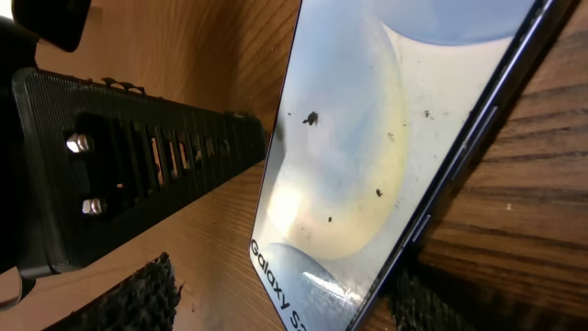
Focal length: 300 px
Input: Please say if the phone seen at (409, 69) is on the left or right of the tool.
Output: For the phone seen at (409, 69), it's right.
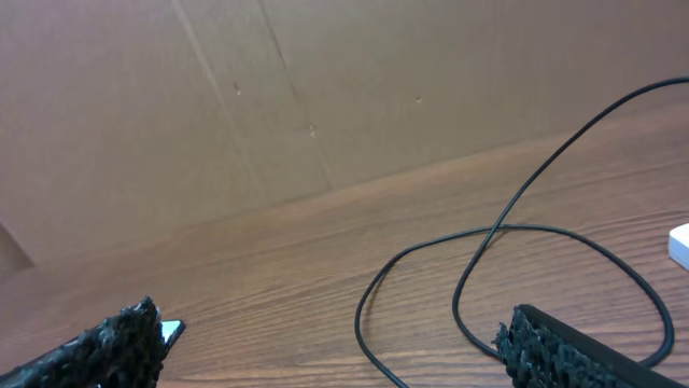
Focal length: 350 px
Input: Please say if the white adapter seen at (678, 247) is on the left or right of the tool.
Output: For the white adapter seen at (678, 247), it's right.
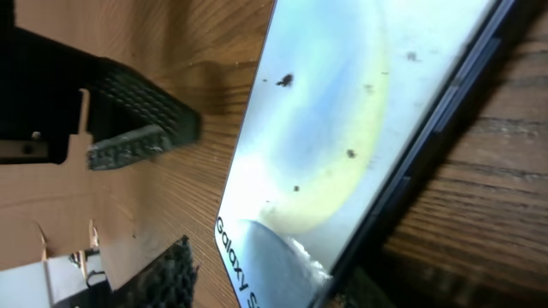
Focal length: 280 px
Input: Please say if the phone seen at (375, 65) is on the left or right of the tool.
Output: For the phone seen at (375, 65), it's right.
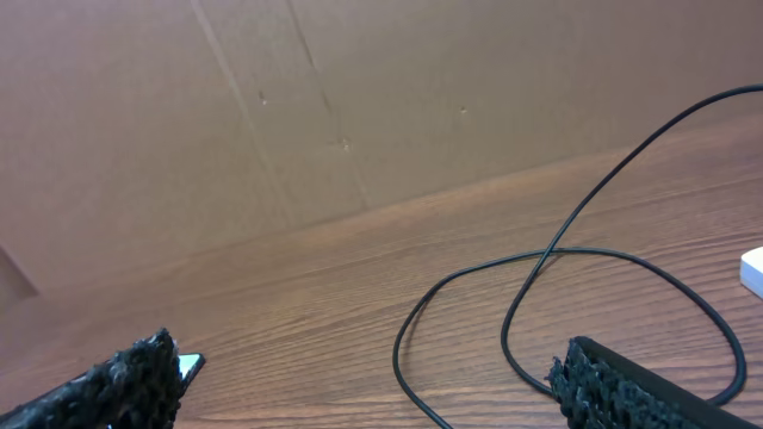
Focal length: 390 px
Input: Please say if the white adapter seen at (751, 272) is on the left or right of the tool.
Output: For the white adapter seen at (751, 272), it's right.
